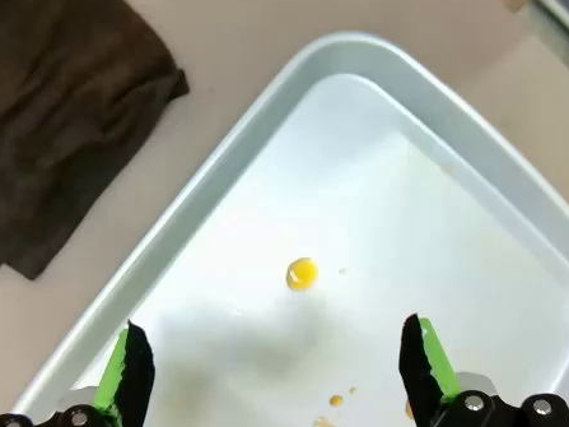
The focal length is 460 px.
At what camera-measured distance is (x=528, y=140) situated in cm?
30.0

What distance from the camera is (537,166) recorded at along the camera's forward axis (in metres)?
0.30

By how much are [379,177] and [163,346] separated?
15.5cm

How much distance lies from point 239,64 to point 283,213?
93mm

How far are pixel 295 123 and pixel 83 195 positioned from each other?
0.13 metres

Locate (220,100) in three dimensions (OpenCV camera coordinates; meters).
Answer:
(-0.036, -0.065, 0.260)

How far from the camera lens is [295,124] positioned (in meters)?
0.26

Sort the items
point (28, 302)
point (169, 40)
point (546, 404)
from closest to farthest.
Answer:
point (546, 404) → point (28, 302) → point (169, 40)

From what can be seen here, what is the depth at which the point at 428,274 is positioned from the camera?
26.8 centimetres

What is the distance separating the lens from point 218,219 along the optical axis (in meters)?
0.25

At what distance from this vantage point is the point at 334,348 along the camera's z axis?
9.89 inches

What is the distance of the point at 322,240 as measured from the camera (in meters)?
0.26

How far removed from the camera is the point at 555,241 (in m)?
0.29

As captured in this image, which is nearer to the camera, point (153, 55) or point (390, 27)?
point (153, 55)

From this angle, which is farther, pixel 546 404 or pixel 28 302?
pixel 28 302

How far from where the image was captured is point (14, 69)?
230 mm

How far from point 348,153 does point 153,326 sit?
0.15 metres

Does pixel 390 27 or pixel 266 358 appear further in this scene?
pixel 390 27

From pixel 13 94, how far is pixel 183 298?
0.497 feet

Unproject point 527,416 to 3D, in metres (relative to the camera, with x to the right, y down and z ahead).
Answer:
(0.052, 0.043, 0.082)

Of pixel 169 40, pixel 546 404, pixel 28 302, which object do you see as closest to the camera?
pixel 546 404

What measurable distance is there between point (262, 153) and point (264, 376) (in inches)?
4.81

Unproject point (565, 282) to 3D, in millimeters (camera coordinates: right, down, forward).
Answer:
(202, 51, 290)
